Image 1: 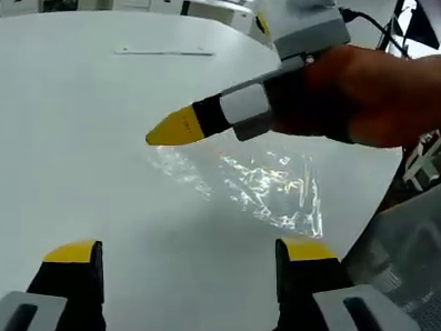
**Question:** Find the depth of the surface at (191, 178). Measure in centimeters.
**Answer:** Roughly 27.5 cm

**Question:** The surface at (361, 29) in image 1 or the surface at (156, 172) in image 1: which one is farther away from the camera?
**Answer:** The surface at (361, 29) in image 1

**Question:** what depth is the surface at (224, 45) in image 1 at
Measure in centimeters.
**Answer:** Roughly 79.3 cm

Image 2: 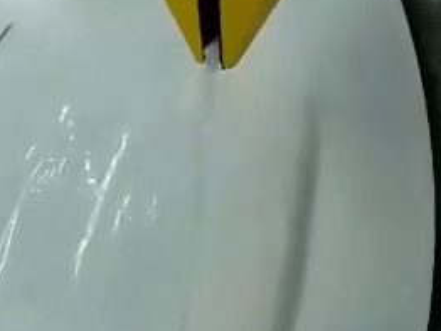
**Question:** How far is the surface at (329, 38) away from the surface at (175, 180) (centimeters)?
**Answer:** Roughly 15.1 cm

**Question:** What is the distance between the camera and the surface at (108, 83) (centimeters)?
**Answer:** Roughly 30.0 cm

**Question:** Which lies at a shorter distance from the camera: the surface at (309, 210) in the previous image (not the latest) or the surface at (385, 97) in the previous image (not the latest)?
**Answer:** The surface at (385, 97) in the previous image (not the latest)

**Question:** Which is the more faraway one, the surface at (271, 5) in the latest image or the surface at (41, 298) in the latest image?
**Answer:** The surface at (41, 298) in the latest image

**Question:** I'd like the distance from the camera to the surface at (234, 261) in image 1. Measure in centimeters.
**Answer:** Roughly 21.6 cm

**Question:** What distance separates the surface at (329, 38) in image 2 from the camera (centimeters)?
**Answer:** Roughly 24.1 cm

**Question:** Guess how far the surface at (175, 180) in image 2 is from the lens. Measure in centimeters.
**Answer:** Roughly 21.9 cm

